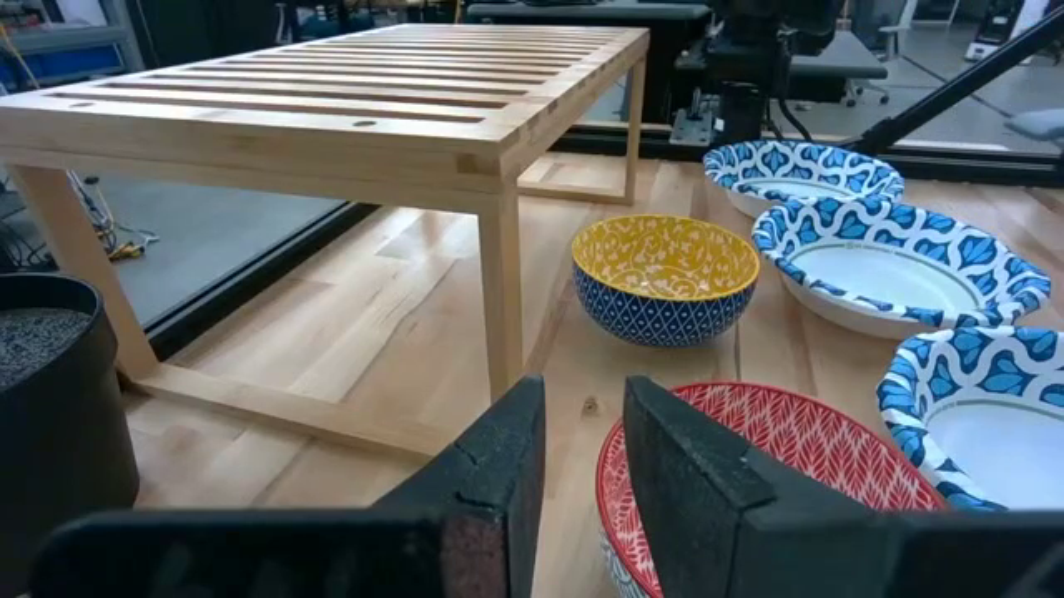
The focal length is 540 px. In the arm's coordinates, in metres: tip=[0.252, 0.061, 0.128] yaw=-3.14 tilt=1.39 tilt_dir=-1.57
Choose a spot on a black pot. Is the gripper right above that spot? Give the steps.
Black pot: pixel (68, 465)
Where the gripper would land: below the image
Offset right in the image ~ -0.200 m
Offset up in the image ~ 0.066 m
Image right, in the arm's axes = (cos(yaw), sin(yaw)) = (cos(-3.14), sin(-3.14)) = (-1.000, -0.002)
Image up, in the arm's axes = (-sin(yaw), cos(yaw)) = (0.002, -1.000)
Move = offset right * image right + offset up * image up = -0.200 * (-1.000, -0.002) + 0.066 * (0.002, -1.000) = (0.200, -0.066) m
Goal = tip + move = (0.252, 0.061) + (0.200, -0.066) = (0.452, -0.005) m
Distance to move = sqrt(0.200**2 + (-0.066)**2) = 0.211 m
Lined up (within 0.02 m)? 0.211 >= 0.02, so no
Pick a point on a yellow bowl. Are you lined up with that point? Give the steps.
Yellow bowl: pixel (667, 271)
Where the gripper would land: below the image
Offset right in the image ~ 0.085 m
Offset up in the image ~ 0.278 m
Image right, in the arm's axes = (cos(yaw), sin(yaw)) = (cos(-3.14), sin(-3.14)) = (-1.000, -0.002)
Image up, in the arm's axes = (-sin(yaw), cos(yaw)) = (0.002, -1.000)
Move = offset right * image right + offset up * image up = 0.085 * (-1.000, -0.002) + 0.278 * (0.002, -1.000) = (-0.084, -0.278) m
Goal = tip + move = (0.252, 0.061) + (-0.084, -0.278) = (0.168, -0.217) m
Distance to move = sqrt((-0.084)**2 + (-0.278)**2) = 0.290 m
Lined up (within 0.02 m)? 0.290 >= 0.02, so no
